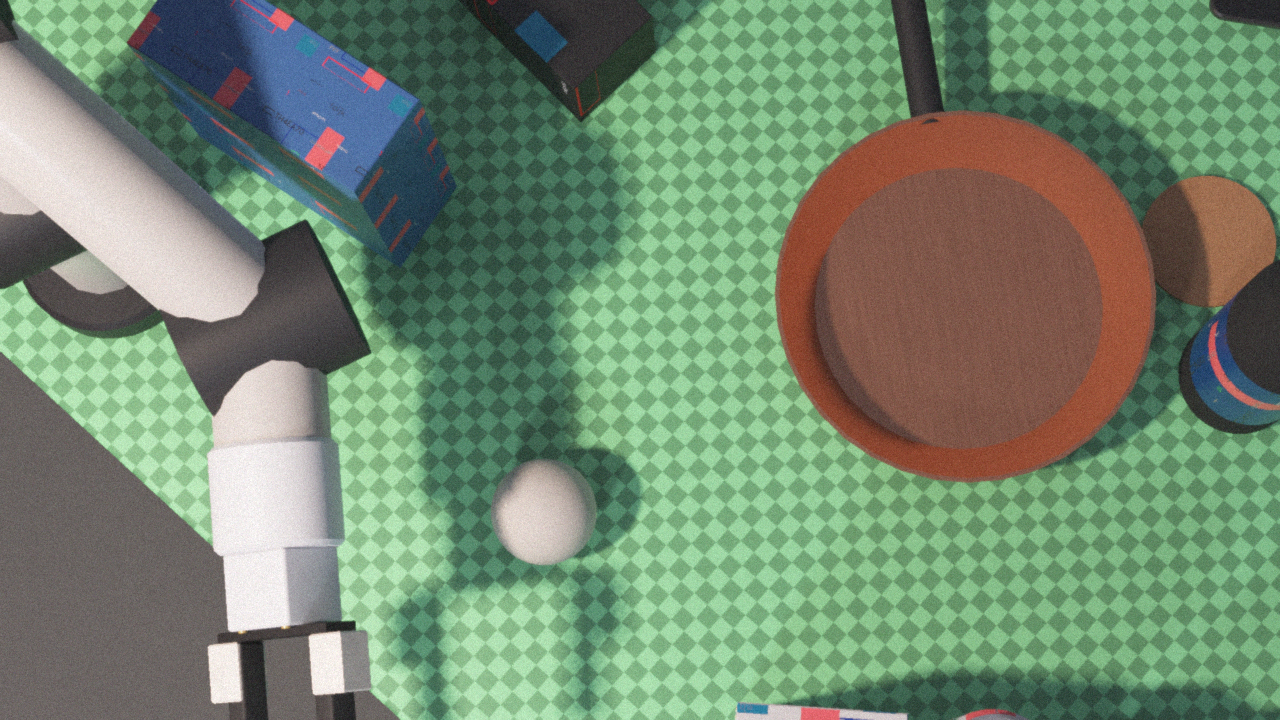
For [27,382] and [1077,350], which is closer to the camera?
[1077,350]

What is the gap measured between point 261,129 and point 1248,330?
57.5 cm

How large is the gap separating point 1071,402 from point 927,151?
187 millimetres

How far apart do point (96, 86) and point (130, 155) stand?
1.129ft

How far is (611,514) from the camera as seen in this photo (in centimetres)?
155.6

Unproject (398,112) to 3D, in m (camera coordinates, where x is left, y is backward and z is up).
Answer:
(0.139, -1.394, 0.143)

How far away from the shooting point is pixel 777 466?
5.111ft

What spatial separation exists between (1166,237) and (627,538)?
1.315 ft

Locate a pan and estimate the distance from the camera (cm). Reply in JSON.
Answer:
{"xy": [963, 288], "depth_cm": 157.1}

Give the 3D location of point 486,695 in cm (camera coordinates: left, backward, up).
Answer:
(9.8, -153.8, -21.3)

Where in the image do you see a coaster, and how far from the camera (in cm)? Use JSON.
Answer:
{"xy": [1207, 239], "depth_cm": 157.1}

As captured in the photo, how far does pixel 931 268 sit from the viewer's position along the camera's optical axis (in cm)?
157.4

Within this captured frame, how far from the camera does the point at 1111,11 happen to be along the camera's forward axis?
5.264ft

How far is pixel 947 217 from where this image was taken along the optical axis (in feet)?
5.181

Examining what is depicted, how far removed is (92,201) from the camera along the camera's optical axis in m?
1.287

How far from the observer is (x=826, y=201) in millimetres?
1558

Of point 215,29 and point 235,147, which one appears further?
point 235,147

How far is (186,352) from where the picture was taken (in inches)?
52.50
